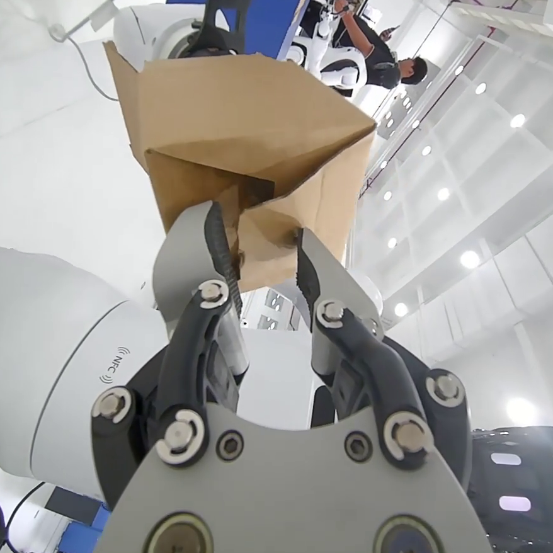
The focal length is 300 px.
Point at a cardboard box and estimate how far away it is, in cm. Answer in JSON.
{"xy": [247, 132], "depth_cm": 10.9}
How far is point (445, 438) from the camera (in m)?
0.064
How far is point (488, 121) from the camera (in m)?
6.294
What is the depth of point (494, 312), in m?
4.754
